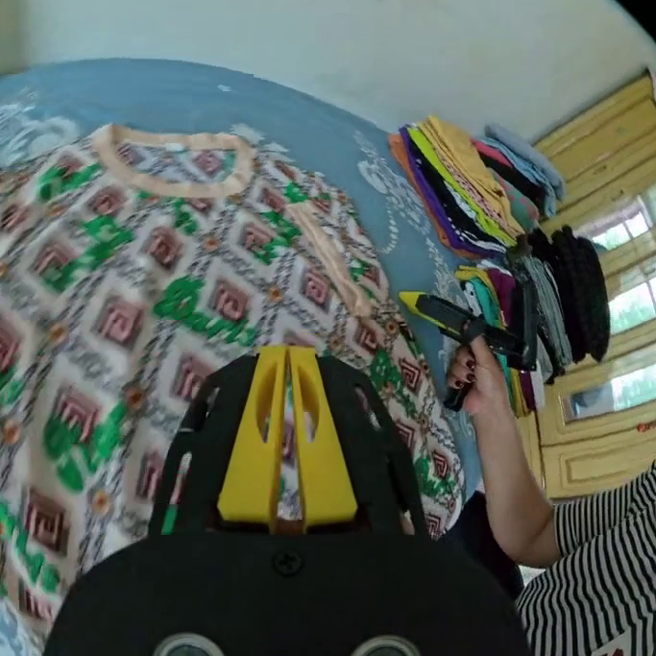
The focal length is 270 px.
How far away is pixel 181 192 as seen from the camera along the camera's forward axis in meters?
0.311

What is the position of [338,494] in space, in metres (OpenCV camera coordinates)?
(0.004, 0.043, 0.062)

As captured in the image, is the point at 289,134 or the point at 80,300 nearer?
the point at 80,300

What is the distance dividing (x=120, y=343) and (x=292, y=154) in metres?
0.498

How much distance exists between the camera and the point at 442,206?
76.8 cm

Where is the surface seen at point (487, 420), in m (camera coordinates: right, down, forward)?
(0.286, 0.152, 0.414)

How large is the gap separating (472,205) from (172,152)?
2.492ft

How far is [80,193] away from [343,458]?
1.321 feet

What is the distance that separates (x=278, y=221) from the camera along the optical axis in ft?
1.311

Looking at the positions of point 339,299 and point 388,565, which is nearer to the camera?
point 388,565

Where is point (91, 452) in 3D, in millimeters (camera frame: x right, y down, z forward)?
(-207, 107, 160)

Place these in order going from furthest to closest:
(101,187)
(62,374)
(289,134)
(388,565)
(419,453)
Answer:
(289,134) > (419,453) > (101,187) > (62,374) > (388,565)

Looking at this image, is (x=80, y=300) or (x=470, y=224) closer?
(x=80, y=300)

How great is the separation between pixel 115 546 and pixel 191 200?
0.414 meters

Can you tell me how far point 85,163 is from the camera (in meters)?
0.231

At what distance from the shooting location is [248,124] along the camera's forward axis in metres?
0.463

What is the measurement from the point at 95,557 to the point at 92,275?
0.284m

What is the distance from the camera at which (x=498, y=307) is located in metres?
0.701

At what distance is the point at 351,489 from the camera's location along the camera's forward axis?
64 mm

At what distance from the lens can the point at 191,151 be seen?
0.345m

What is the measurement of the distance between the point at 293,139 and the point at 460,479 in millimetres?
782

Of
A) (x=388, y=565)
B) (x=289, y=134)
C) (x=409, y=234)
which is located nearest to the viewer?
(x=388, y=565)

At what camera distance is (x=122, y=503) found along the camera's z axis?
15.9 centimetres
